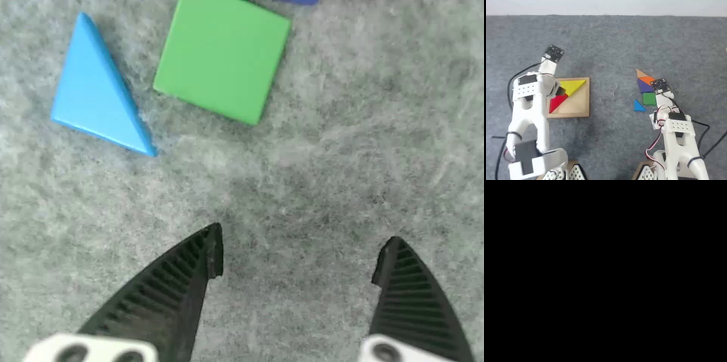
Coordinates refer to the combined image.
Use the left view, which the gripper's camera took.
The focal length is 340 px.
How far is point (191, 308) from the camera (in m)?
0.09
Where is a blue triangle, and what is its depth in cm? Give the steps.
Location: (96, 90)
Endpoints: (50, 116), (124, 81)
Apparent size = sqrt((124 - 50)^2 + (116 - 81)^2) = 82 px
Real size: about 2.5 cm
Distance = focal length * real size / apparent size = 340 * 2.5 / 82 = 10.4 cm
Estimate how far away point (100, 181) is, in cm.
12.0
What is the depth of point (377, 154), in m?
0.13
